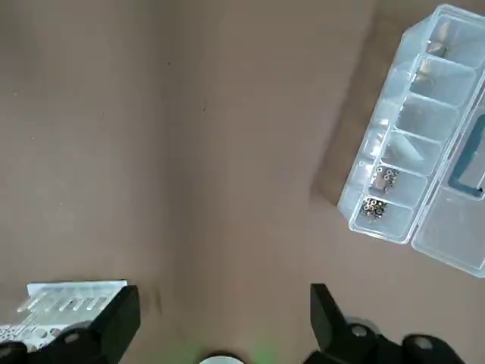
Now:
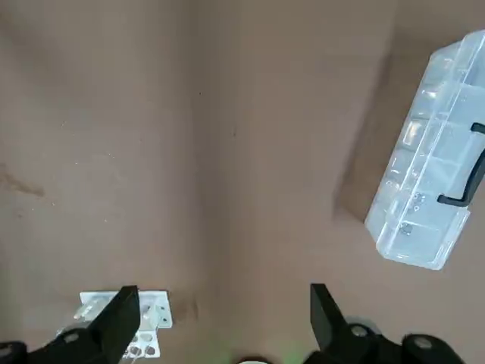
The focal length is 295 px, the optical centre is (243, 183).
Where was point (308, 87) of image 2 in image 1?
[281, 62]
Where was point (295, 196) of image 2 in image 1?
[267, 178]
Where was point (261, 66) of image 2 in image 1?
[234, 38]
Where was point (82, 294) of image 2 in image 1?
[29, 286]
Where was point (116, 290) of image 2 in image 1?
[70, 282]
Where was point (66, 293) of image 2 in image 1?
[11, 285]
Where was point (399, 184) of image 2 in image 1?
[371, 165]
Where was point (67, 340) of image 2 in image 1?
on the gripper
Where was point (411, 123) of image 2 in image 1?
[382, 102]
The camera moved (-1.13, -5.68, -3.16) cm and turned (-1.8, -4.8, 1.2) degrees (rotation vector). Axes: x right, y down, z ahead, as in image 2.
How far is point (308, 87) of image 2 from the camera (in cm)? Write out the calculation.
Match in image 1: (281, 62)
Lens distortion: small
With the camera's turn undone = (281, 62) rotated by (1.8, 4.8, -1.2) degrees = (304, 48)
Parallax in y = 48 - 87 = -39 px
Pixels from centre = 48 - 183 = -135 px
Depth = (focal length * move down - pixels from centre * move ahead) / parallax = (295 * (-5.68) - (-135) * (-3.16)) / (-39) = (-1675.6 - 426.6) / (-39) = -2102.2 / (-39) = 53.9 cm
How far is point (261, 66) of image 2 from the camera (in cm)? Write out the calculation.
Match in image 1: (234, 38)
Lens distortion: small
With the camera's turn undone = (234, 38) rotated by (1.8, 4.8, -1.2) degrees = (256, 26)
Parallax in y = 26 - 66 = -40 px
Pixels from centre = 26 - 183 = -157 px
Depth = (focal length * move down - pixels from centre * move ahead) / parallax = (295 * (-5.68) - (-157) * (-3.16)) / (-40) = (-1675.6 - 496.12) / (-40) = -2171.72 / (-40) = 54.3 cm
